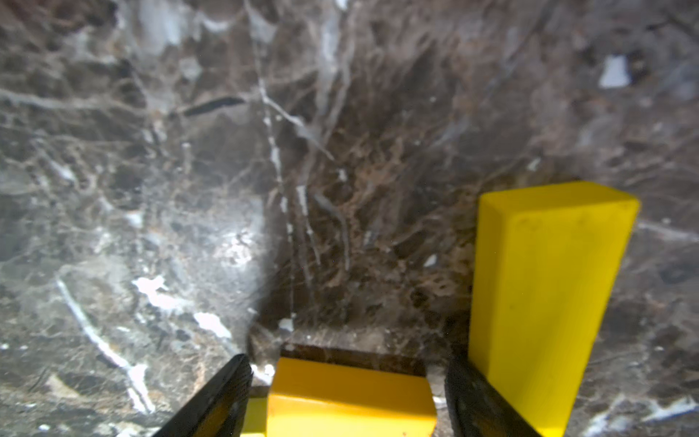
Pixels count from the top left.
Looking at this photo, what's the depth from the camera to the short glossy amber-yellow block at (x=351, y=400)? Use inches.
3 inches

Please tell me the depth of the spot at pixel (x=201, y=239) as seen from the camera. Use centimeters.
8 centimeters

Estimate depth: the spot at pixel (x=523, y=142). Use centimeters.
7 centimeters

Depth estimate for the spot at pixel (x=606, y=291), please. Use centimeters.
6 centimeters

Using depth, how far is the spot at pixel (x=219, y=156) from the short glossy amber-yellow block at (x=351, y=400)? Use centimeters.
9 centimeters

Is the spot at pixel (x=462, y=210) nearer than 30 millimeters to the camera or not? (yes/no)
no

